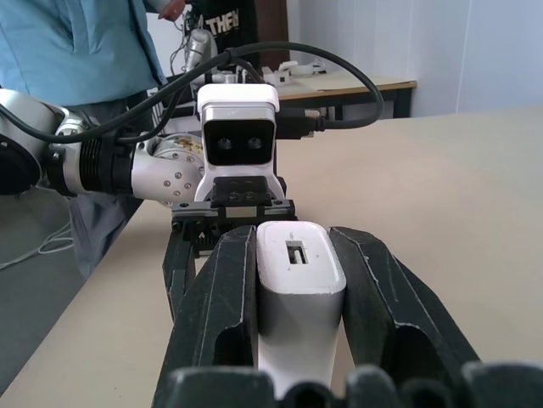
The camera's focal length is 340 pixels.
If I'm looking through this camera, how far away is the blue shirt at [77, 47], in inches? 30.9
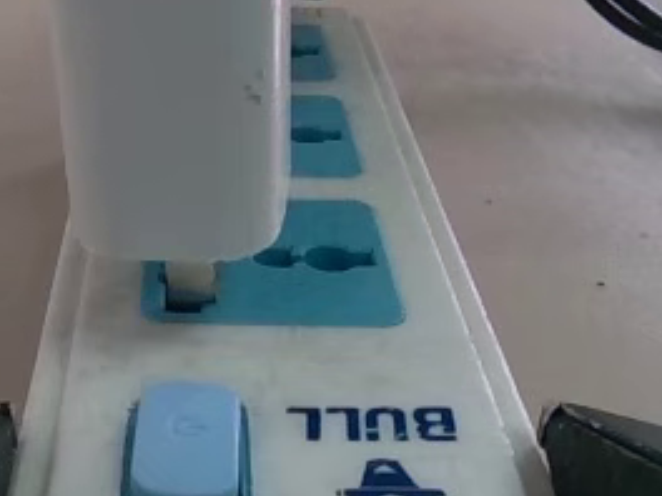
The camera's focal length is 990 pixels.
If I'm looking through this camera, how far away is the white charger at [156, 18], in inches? 3.4
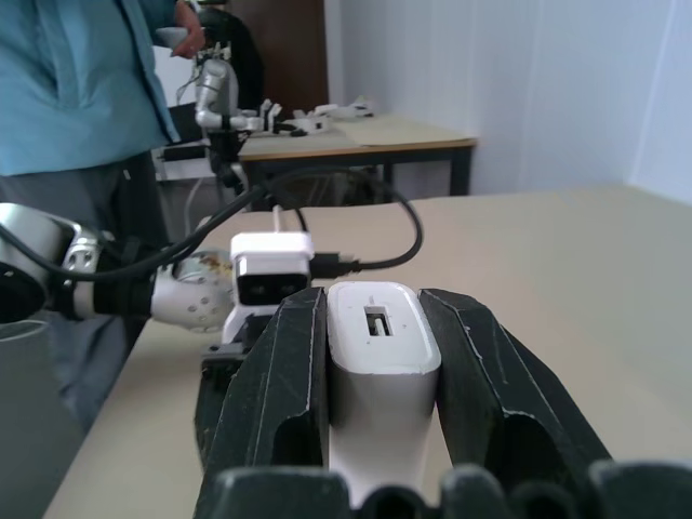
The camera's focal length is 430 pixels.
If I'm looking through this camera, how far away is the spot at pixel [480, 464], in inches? 2.5
